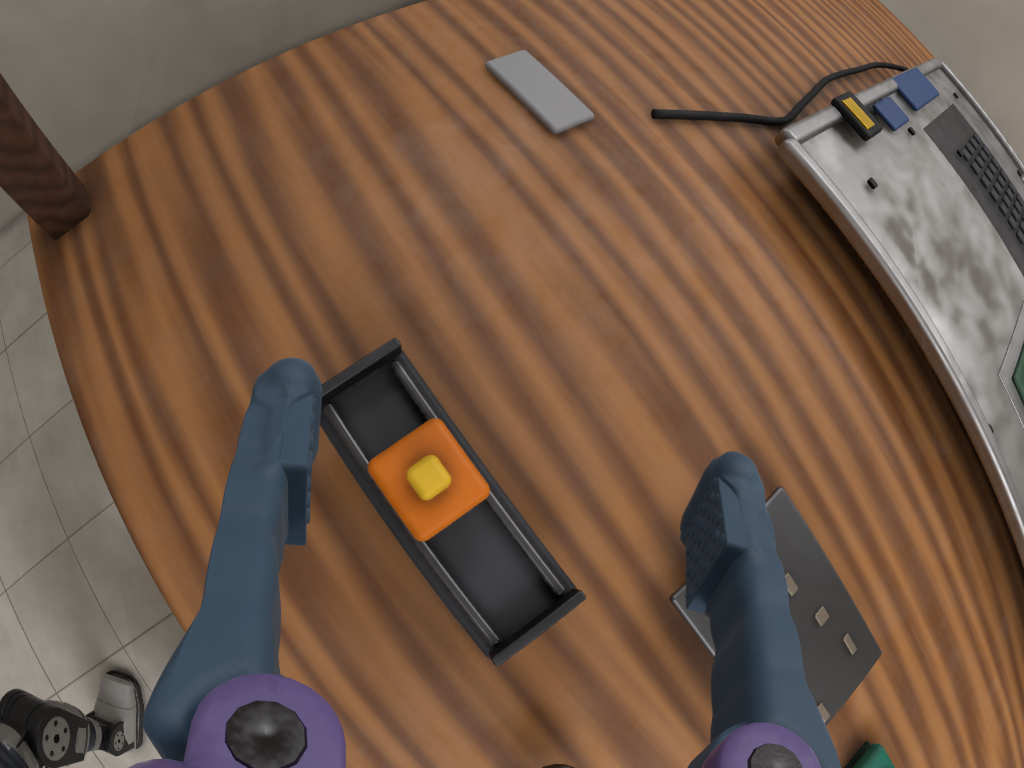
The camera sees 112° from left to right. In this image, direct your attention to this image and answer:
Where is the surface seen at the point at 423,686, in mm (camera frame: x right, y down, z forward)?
(-67, 229, 347)

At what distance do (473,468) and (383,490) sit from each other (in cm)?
5.6

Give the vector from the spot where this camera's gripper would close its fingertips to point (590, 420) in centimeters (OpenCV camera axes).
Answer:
(6.4, 1.2, 29.1)

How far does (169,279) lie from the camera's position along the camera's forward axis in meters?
0.399

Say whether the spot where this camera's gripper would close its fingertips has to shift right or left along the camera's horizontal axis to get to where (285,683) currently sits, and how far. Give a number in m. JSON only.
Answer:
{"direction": "left", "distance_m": 0.027}

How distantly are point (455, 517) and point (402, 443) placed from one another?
5.5 centimetres

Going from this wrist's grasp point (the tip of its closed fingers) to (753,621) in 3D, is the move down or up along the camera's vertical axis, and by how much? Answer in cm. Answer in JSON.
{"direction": "down", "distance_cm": 2.6}

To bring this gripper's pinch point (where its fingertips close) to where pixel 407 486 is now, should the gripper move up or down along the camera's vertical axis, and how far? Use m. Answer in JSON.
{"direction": "down", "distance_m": 0.043}

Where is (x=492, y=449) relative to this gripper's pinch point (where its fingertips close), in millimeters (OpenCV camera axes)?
(-16, 33, 272)

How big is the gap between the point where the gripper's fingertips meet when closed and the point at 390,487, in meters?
0.188

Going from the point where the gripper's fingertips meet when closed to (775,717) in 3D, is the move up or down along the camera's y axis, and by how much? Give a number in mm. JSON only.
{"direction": "down", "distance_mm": 33}

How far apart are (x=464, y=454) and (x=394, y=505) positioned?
0.174 ft

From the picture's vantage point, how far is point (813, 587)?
14.72 inches

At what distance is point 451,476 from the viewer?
31.0 centimetres

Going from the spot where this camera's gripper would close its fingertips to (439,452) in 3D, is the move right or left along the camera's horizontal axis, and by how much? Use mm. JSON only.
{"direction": "left", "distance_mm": 45}

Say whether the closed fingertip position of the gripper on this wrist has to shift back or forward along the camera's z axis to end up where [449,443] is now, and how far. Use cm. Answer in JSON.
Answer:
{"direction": "forward", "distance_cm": 18.1}

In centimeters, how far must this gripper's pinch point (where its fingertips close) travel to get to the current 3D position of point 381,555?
27.9

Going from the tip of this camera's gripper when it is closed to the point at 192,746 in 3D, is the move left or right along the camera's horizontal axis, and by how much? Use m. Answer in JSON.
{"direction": "left", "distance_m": 0.035}

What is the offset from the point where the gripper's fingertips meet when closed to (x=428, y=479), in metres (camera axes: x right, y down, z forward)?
(-0.049, 0.037, 0.161)

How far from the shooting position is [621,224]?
1.592 feet
